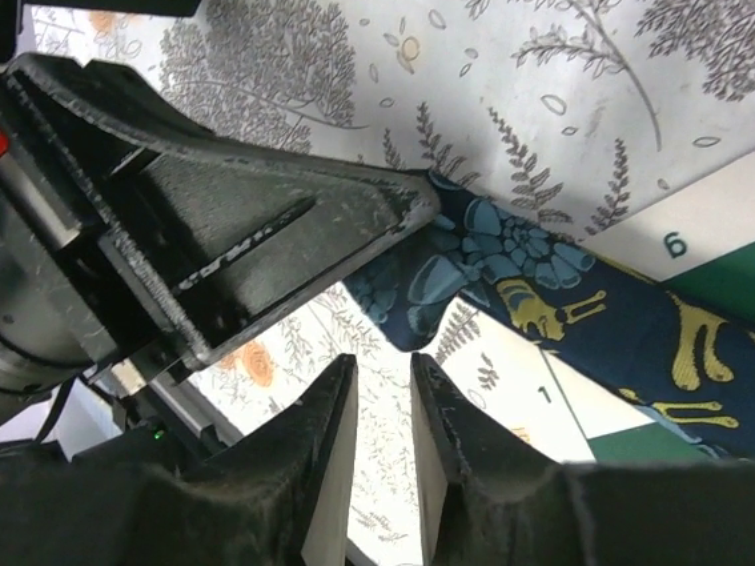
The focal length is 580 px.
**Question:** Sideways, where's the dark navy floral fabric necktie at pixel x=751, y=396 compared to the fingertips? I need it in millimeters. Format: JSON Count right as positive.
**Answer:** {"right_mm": 91}

